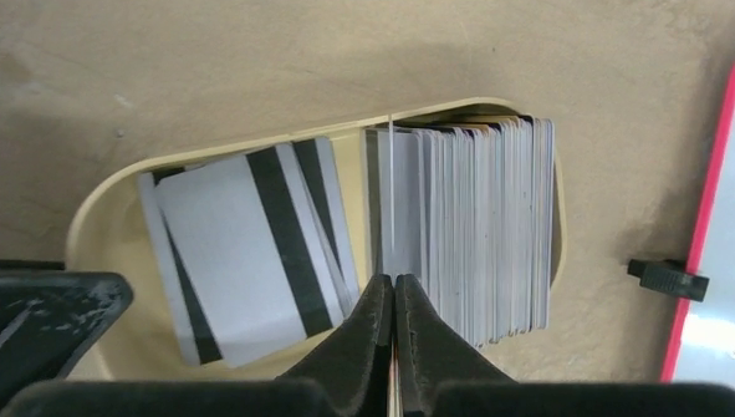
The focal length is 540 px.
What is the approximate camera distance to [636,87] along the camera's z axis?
0.27 m

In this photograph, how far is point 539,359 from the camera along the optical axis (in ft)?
0.95

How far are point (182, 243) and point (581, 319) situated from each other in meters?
0.21

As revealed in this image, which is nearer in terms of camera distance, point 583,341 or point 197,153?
point 197,153

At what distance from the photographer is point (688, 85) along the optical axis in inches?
11.08

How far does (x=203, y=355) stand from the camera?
23.8 centimetres

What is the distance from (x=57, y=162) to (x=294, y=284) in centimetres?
10.4

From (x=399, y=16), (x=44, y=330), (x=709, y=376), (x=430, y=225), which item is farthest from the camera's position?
(x=709, y=376)

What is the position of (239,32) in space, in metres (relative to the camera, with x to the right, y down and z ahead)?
(-0.051, -0.071, 0.224)

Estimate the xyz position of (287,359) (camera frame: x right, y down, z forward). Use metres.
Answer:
(-0.037, 0.070, 0.251)

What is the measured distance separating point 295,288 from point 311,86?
0.286 ft

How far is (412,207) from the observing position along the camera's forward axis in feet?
0.64

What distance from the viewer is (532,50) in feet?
0.84

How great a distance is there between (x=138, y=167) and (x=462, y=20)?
15.1cm

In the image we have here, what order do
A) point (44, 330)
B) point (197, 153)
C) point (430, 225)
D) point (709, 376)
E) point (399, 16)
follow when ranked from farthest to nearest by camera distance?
point (709, 376)
point (399, 16)
point (197, 153)
point (430, 225)
point (44, 330)

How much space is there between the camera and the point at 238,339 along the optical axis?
0.776 ft

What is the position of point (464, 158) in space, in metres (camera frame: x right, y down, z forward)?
(0.035, -0.018, 0.193)

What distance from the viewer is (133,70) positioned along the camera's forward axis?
217 mm

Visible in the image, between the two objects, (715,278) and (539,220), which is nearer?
(539,220)

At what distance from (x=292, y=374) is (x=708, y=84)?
11.70 inches

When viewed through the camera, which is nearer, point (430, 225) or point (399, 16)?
point (430, 225)

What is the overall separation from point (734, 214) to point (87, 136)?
0.30 metres

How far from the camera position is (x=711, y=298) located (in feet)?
0.88
